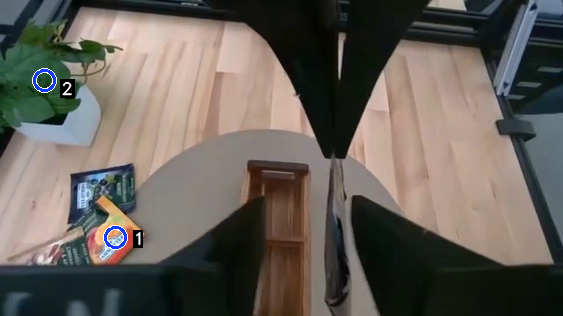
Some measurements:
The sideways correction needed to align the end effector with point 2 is 244 millimetres left.
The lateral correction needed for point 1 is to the left.
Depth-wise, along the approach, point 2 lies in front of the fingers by 188 millimetres.
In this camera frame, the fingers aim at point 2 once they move up.
